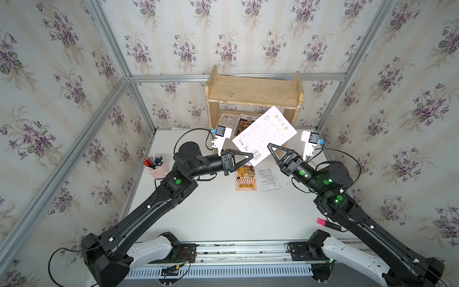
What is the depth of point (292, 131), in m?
0.537
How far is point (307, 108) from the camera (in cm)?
116.7
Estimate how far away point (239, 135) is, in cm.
55.2
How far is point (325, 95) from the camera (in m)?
1.071
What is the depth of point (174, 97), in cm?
108.2
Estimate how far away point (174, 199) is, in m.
0.470
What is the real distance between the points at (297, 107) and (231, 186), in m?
0.523
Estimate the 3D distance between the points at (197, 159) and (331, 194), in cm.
37.1
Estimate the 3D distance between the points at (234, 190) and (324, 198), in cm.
51.6
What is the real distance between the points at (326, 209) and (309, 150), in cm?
16.8
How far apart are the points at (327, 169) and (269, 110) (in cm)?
23.2
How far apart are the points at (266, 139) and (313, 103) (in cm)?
76.2
